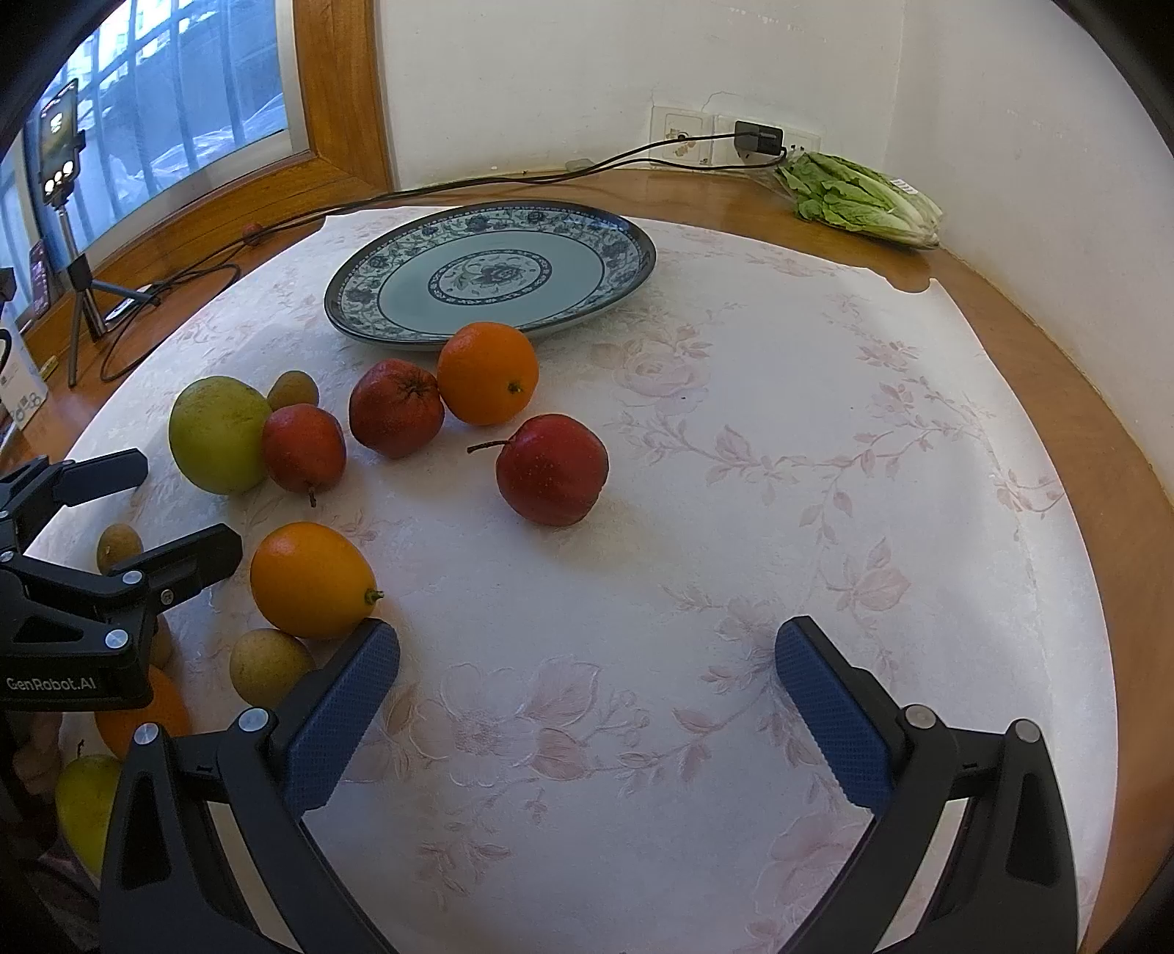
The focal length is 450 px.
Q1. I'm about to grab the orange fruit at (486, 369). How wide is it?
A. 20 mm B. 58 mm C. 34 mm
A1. C

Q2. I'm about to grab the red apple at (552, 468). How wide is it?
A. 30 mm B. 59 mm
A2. A

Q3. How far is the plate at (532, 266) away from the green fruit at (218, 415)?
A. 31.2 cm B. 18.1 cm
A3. B

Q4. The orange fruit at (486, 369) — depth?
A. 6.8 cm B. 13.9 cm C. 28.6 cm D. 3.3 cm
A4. B

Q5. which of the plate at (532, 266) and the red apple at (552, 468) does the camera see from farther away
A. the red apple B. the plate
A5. B

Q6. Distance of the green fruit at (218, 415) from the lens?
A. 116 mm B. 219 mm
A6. A

